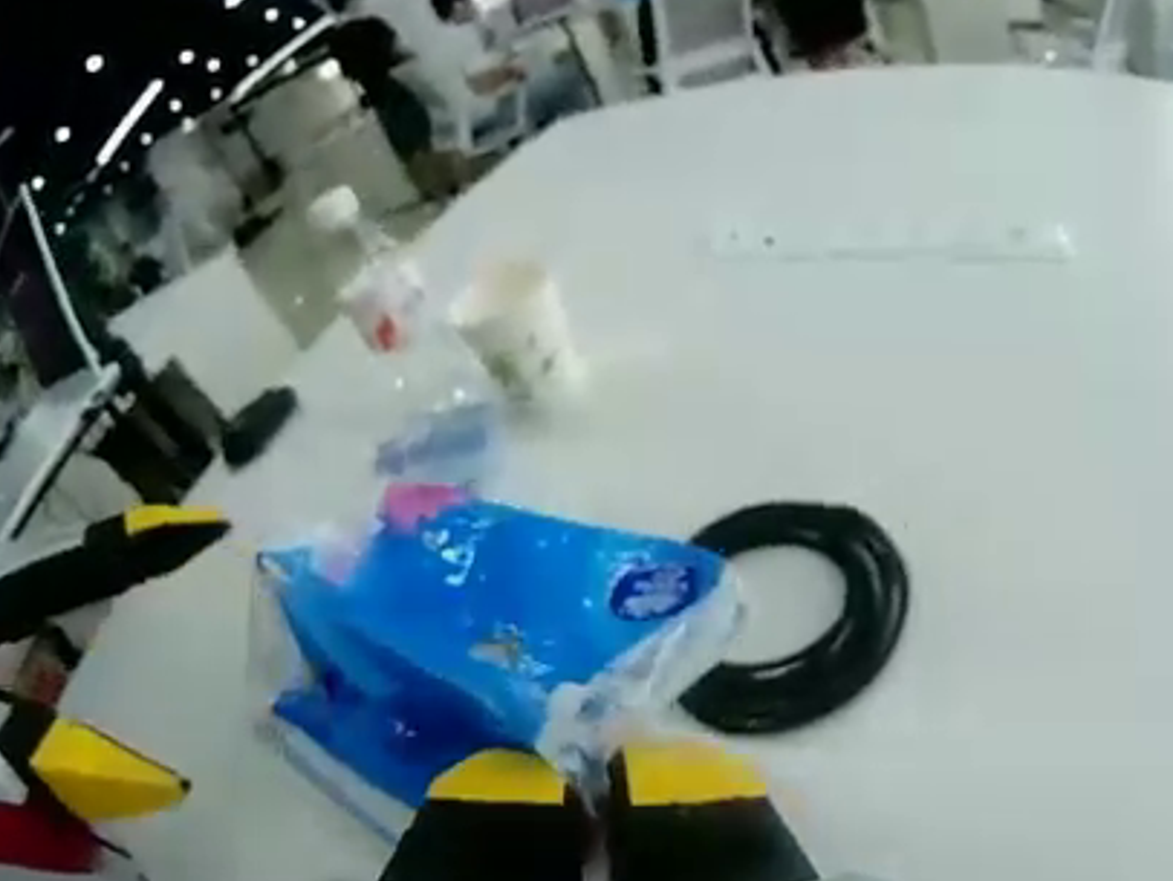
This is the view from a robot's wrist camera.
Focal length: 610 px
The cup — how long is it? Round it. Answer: Lengthwise, the cup comes in at around 10 cm.
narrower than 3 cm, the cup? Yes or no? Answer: no
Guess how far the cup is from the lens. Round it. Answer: The camera depth at the cup is 33 cm.
